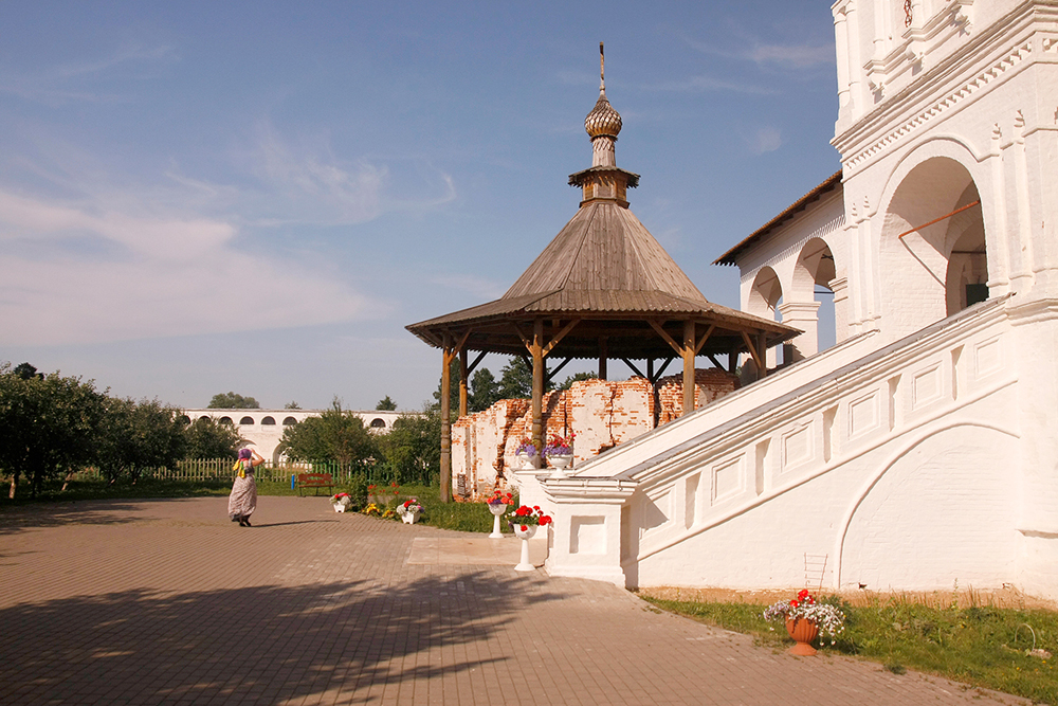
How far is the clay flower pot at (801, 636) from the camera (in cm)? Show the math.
Endpoints: (803, 617), (803, 655)
Real size ≈ 28.9 cm
Apparent size = 655 - 617 = 38 px
Focal length ≈ 760 px
Distance = focal length × real size / apparent size = 760 × 28.9 / 38 = 578.0 cm
